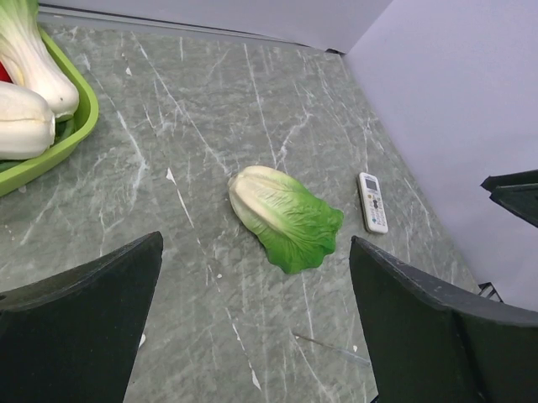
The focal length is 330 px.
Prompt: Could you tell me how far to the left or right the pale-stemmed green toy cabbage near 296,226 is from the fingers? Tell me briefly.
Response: About 4.3 centimetres right, I think.

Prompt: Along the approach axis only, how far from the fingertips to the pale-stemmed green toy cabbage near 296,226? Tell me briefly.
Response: Looks like 18.6 centimetres.

